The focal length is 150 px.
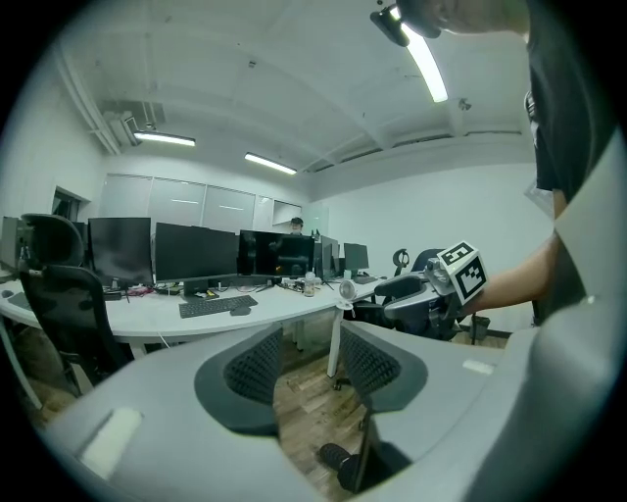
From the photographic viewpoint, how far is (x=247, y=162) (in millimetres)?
3236

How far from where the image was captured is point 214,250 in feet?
2.858

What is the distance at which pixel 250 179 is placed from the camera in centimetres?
334.3

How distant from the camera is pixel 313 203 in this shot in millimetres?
4297

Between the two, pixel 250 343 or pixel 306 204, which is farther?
pixel 306 204

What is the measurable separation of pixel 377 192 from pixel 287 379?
3.512m

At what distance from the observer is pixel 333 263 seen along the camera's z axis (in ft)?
5.059

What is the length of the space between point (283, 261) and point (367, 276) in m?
1.284

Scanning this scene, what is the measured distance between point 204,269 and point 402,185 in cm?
340.1

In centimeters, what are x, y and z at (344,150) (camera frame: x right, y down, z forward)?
(80.0, -259.5, 338.8)

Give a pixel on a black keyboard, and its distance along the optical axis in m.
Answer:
(214, 305), 0.675 m

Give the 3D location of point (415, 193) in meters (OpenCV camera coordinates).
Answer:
(1.973, -1.088, 2.421)

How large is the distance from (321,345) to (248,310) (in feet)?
4.151

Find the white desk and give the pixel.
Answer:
(147,323)

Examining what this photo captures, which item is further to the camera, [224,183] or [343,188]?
[343,188]

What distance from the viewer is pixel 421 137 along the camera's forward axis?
2.150m

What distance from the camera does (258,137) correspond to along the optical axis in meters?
2.934

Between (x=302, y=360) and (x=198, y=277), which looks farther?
(x=302, y=360)

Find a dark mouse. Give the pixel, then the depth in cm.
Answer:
(240, 312), 66.7 cm

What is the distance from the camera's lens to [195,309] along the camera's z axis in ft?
1.935

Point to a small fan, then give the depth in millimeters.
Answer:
(346, 287), 991 millimeters
